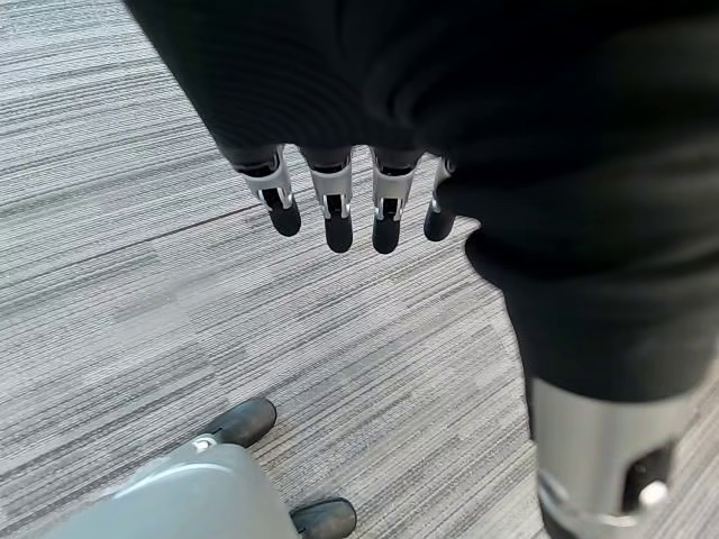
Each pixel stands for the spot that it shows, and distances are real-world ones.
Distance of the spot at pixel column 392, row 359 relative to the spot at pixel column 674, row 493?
approximately 0.772 m
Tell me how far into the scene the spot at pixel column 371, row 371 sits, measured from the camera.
approximately 0.581 m
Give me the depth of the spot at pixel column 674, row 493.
approximately 0.795 m
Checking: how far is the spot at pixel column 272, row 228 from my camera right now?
approximately 0.577 m
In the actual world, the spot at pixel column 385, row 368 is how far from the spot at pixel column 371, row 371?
approximately 0.026 m
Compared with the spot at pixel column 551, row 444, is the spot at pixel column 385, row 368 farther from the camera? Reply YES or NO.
YES
